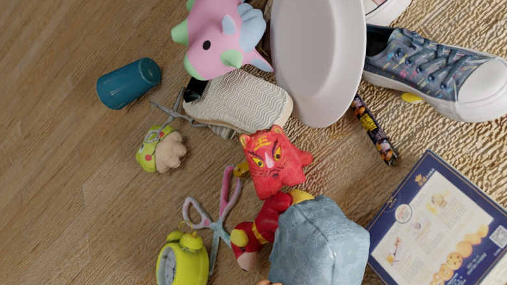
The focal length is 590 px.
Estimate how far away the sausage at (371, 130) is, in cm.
75.2
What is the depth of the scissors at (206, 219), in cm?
91.5
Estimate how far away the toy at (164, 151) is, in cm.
104.3
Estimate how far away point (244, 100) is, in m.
0.899
